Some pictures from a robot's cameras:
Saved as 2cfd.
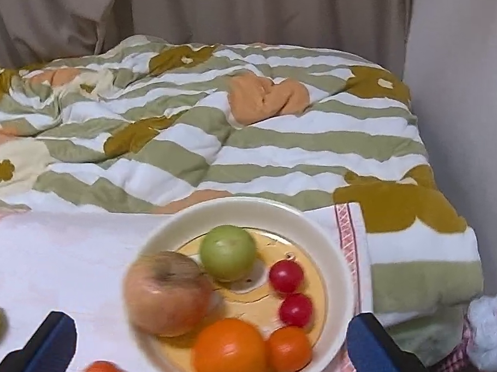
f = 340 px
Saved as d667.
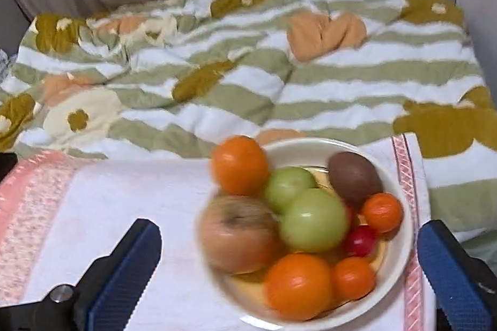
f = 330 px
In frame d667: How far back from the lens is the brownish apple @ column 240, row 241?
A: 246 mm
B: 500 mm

A

